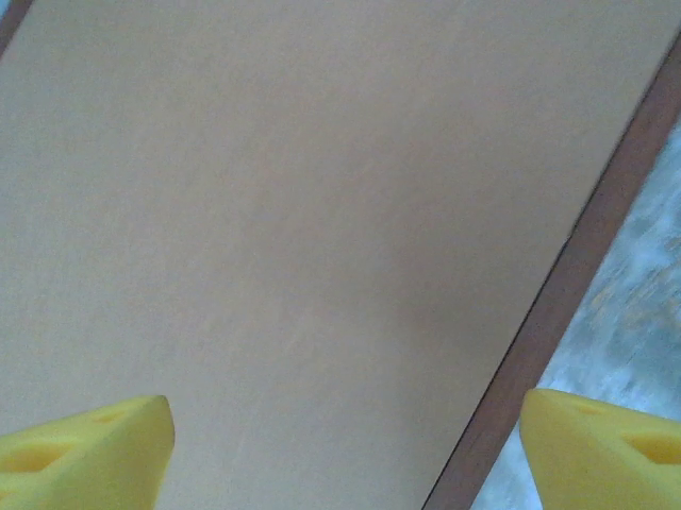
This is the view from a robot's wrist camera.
Checking: how far is the board at (319, 213) from my camera right now?
Answer:
20.2 cm.
Can you measure the board at (319, 213) to the surface at (37, 122)?
Answer:
18.2 cm.
Which of the surface at (267, 135) and the surface at (25, 31) is at the greater distance from the camera?
Answer:
The surface at (25, 31).
Estimate the distance between the camera and the surface at (37, 122).
Answer:
24.1 cm.
For the surface at (226, 479) and the surface at (131, 75), whose distance to the camera is larger?
Answer:
The surface at (131, 75).
